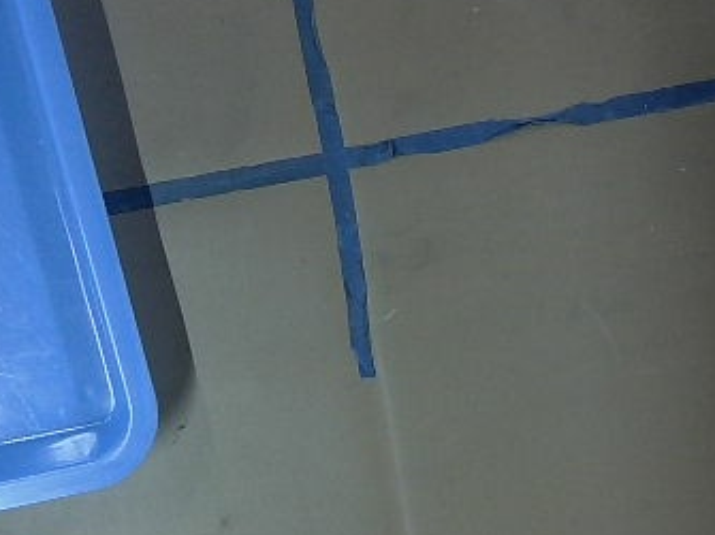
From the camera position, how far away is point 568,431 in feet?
1.548

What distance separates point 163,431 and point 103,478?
40 mm

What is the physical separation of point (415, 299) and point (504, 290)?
42 millimetres

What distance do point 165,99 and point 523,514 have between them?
0.258 metres

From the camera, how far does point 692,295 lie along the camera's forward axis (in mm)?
465

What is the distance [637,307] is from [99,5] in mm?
276

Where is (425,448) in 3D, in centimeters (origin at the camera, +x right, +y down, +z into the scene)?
(3.3, 8.7, 47.0)

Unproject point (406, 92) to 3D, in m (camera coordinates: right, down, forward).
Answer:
(0.021, -0.077, 0.448)

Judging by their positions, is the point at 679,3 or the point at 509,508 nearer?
the point at 679,3

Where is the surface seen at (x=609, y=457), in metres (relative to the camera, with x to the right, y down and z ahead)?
(0.121, 0.091, 0.475)

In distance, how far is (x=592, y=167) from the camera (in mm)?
455

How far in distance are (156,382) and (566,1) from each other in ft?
0.822

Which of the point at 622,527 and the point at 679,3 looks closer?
the point at 679,3

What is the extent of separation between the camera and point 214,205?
0.451m

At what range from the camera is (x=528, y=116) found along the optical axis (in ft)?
1.480

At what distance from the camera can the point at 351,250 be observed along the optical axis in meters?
0.456

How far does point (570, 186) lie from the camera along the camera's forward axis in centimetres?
45.6

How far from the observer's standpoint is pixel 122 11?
0.439 metres

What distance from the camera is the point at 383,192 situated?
1.486 feet

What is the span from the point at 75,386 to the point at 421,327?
164mm
